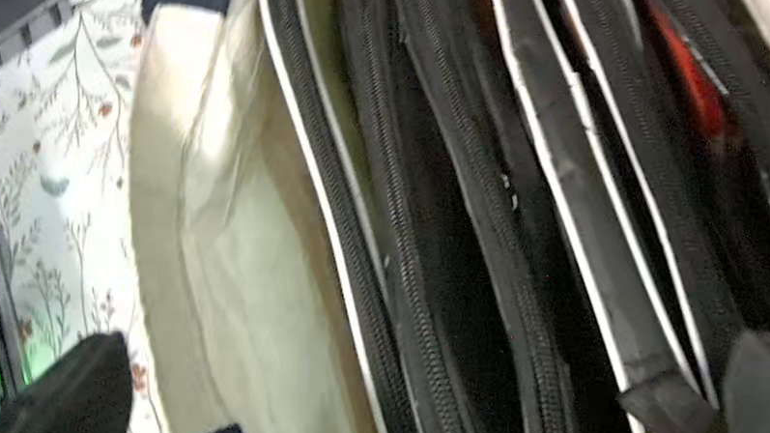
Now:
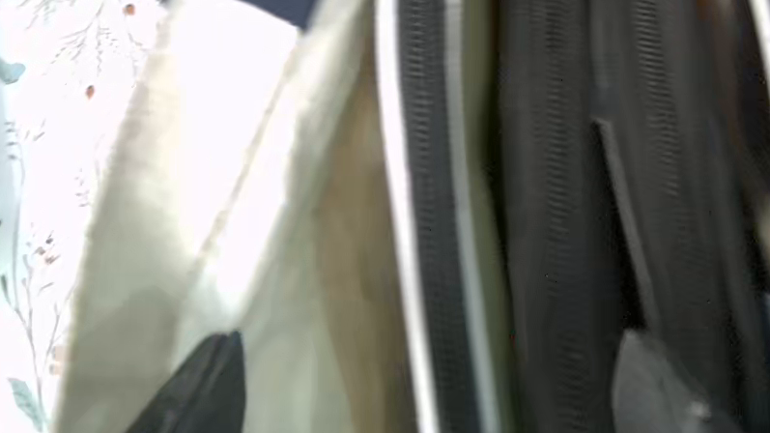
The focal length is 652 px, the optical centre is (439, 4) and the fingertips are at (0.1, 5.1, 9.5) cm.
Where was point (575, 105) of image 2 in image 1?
[382, 29]
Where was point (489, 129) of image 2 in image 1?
[339, 55]
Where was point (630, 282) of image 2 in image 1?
[429, 112]
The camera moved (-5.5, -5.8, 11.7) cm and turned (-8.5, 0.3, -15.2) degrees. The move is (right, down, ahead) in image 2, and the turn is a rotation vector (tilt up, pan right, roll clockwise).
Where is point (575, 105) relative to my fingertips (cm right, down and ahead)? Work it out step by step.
Match in image 1: (382, 29)
Lens distortion: small
With the camera's turn undone = (382, 29) rotated by (8.5, -0.3, 15.2) degrees = (386, -83)
Parallax in x = 386 - 575 = -189 px
Pixels from centre = 386 - 439 = -53 px
Depth = (focal length * move right - pixels from centre * move ahead) / parallax = (652 * (-5.5) - (-53) * 11.7) / (-189) = (-3586 - (-620.1)) / (-189) = -2965.9 / (-189) = 15.7 cm
Right of the camera = (x - centre x) * depth / focal length = (575 - 439) * 15.7 / 652 = 3.3 cm
Down from the camera = (y - centre y) * depth / focal length = (105 - 4) * 15.7 / 652 = 2.4 cm
Offset = (right, down, depth) - fingertips = (3.3, 2.4, 15.7) - (0.1, 5.1, 9.5) = (3.2, -2.7, 6.2) cm
Would the fingertips close on that exact spot? no
